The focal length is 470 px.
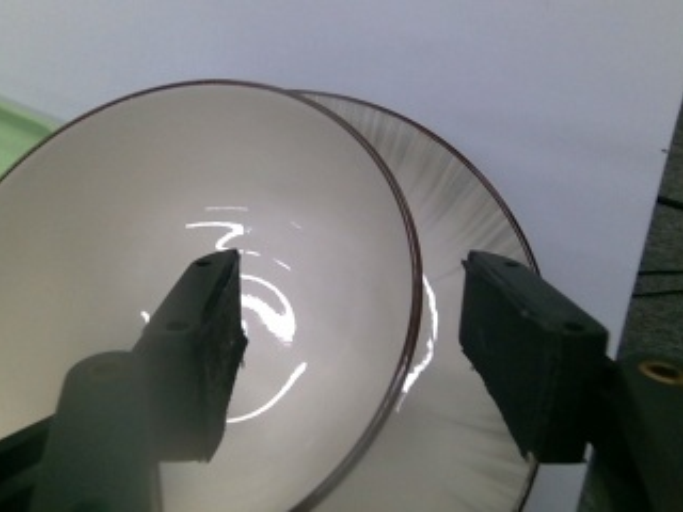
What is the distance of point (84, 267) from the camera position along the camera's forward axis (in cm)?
13.8

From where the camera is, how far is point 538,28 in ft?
0.748

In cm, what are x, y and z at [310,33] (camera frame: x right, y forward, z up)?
(-1.6, 23.9, 11.6)

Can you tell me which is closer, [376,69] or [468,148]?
[468,148]

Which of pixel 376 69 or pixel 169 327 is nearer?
pixel 169 327

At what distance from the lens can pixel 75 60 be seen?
0.245 metres

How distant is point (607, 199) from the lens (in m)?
0.187

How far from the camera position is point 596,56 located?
0.715 feet

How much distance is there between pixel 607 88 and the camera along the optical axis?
210 millimetres

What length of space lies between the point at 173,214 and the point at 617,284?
0.157 m

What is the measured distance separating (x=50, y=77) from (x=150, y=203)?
0.161 metres

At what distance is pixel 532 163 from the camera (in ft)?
0.645

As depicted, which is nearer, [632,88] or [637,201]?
[637,201]

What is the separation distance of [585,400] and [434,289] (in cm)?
9.1

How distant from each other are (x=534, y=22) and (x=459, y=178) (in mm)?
124

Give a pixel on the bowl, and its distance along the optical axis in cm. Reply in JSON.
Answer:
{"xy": [73, 265], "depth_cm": 13.6}

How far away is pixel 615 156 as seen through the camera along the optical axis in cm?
19.5

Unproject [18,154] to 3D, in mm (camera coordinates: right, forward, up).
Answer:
(-155, 211, 49)

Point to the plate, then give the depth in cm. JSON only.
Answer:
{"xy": [442, 205], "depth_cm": 16.4}
